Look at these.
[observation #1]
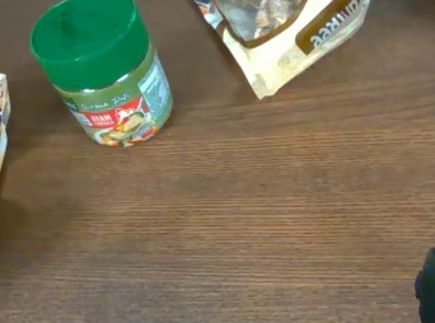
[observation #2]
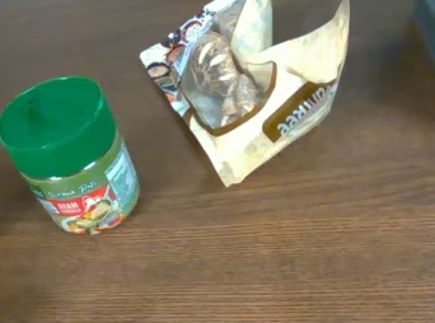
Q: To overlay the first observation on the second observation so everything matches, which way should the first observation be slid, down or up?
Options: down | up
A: down
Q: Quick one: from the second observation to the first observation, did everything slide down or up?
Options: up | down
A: up
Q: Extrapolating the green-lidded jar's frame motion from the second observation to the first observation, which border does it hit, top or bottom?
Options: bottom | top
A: top
